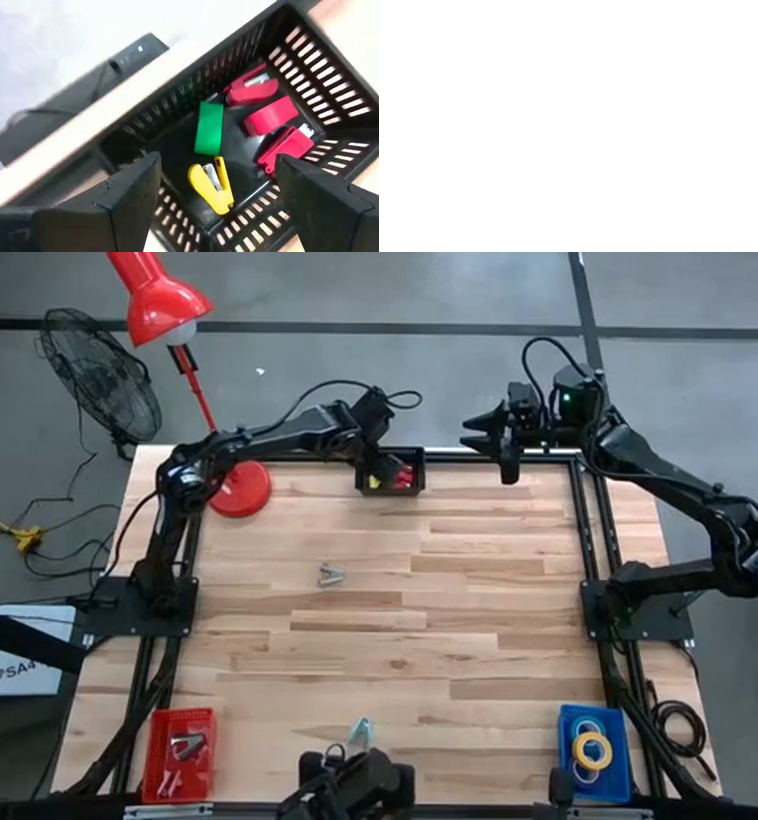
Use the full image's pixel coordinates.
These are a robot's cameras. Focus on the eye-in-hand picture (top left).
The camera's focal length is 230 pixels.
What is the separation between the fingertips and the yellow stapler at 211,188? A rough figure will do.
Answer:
Something like 2 inches.
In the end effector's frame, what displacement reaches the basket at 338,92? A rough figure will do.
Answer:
Move 3 inches right, 1 inch up and 2 inches forward.
